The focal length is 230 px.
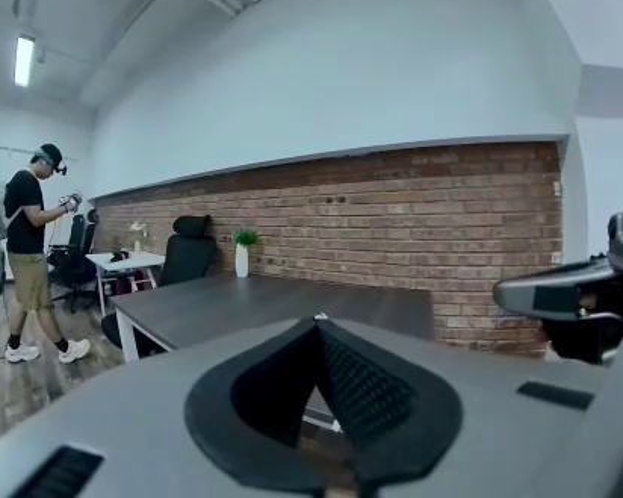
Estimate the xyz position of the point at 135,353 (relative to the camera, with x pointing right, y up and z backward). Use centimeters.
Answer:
(-80.9, -51.8, -89.7)

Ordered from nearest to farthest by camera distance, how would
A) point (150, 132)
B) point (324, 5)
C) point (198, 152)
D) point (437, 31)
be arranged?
point (437, 31) < point (324, 5) < point (198, 152) < point (150, 132)

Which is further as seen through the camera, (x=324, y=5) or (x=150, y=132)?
(x=150, y=132)

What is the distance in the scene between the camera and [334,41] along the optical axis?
3.019 feet

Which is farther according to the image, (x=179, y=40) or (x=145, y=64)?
(x=145, y=64)

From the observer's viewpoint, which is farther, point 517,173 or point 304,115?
point 304,115

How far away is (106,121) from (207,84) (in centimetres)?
270.0

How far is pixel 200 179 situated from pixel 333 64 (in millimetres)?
1303

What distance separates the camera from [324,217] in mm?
1223

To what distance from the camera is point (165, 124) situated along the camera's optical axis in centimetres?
163.5

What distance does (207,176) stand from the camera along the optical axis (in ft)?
5.281

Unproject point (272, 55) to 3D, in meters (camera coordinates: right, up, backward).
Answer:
(-0.248, 1.191, -1.095)

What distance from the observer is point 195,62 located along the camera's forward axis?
4.664ft

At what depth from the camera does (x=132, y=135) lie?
1972 mm

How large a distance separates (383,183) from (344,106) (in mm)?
431

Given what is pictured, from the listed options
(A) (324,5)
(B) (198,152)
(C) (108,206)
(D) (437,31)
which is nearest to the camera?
(D) (437,31)

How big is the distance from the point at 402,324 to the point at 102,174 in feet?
12.965

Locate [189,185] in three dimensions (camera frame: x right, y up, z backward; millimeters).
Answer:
(-1023, 504, -1723)

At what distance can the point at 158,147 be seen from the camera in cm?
170.1

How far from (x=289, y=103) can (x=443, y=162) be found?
86.5cm

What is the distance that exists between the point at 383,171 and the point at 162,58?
2.660 metres

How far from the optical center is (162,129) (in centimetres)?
166.1

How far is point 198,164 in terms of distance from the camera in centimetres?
144.3
